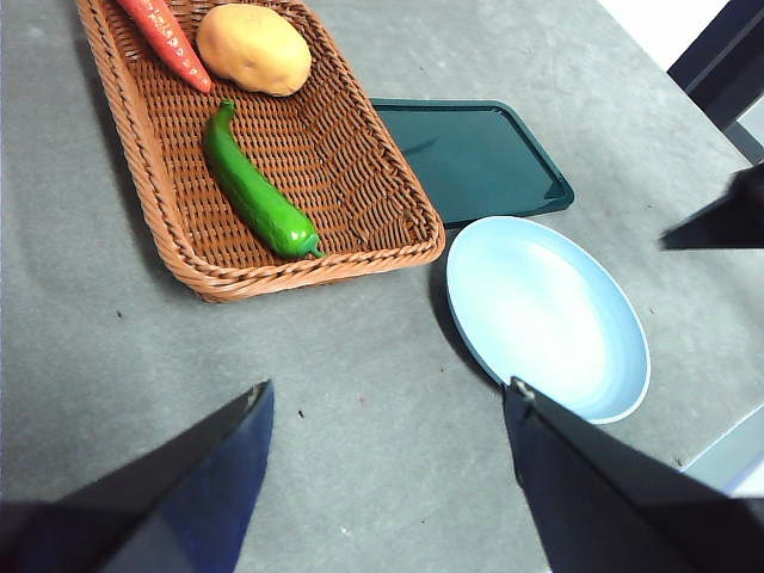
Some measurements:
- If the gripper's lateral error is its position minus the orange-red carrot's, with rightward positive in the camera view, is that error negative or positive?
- positive
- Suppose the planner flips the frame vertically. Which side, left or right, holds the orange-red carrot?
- left
